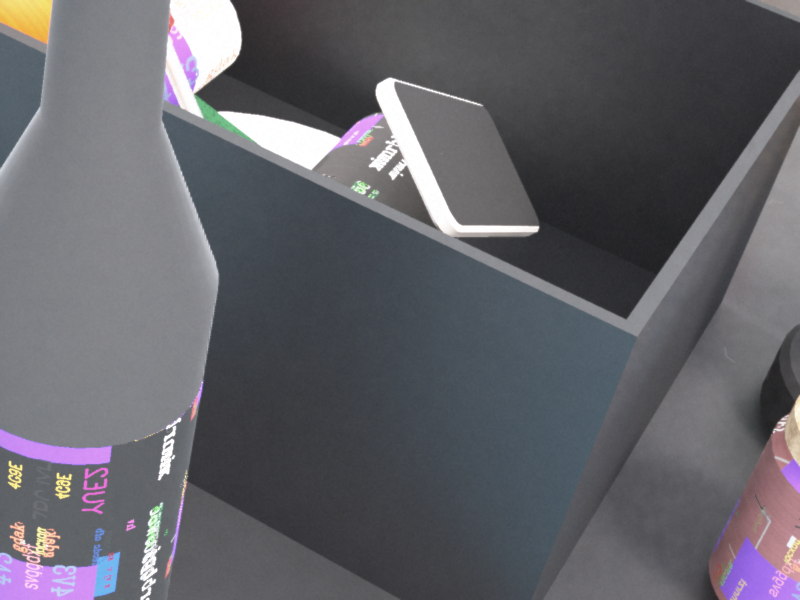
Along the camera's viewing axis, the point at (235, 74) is 34.4 in out.
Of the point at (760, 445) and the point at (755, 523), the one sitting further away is the point at (760, 445).
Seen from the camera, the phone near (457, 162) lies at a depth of 24.6 in.
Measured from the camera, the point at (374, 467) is 21.9 in away.
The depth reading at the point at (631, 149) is 30.4 in.
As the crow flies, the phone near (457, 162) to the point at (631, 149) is 7.0 in.
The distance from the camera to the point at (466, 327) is 19.8 in.
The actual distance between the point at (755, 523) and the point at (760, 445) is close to 5.0 in.
